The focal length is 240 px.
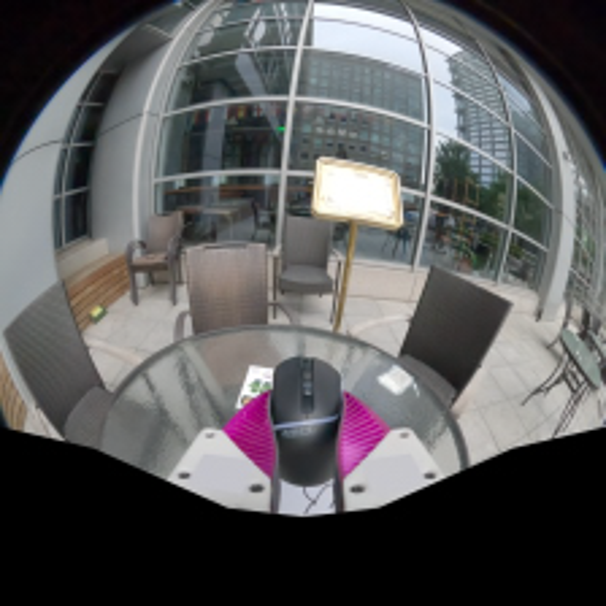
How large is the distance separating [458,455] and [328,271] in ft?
8.262

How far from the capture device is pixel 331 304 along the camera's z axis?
8.582 ft

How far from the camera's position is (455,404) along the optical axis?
0.625 metres

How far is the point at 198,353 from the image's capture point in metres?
0.654

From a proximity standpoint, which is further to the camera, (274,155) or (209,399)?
(274,155)

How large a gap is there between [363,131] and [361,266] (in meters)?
1.717

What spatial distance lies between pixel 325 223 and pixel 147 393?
7.613ft

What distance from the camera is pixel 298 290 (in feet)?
7.038

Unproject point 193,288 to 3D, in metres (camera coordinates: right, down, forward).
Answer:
(-0.635, -0.082, 1.263)

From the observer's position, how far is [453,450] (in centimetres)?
38.6

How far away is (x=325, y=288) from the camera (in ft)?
6.994

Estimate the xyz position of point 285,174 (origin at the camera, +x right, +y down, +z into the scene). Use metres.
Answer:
(-0.206, -1.451, 2.412)

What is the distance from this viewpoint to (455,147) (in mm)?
2100

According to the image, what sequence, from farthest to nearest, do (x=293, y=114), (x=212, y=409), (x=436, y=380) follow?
(x=293, y=114)
(x=436, y=380)
(x=212, y=409)

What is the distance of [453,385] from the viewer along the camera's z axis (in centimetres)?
99.1

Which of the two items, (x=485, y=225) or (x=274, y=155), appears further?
(x=485, y=225)

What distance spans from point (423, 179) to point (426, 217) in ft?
1.639

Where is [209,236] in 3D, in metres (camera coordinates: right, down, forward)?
(-1.240, -0.865, 2.877)

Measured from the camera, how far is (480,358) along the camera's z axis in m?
0.889

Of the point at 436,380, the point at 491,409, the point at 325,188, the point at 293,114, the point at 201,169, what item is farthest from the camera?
the point at 201,169

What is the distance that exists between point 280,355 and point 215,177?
8.948 feet

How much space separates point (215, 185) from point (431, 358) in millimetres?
2917

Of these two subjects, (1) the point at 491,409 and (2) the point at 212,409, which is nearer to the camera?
(2) the point at 212,409
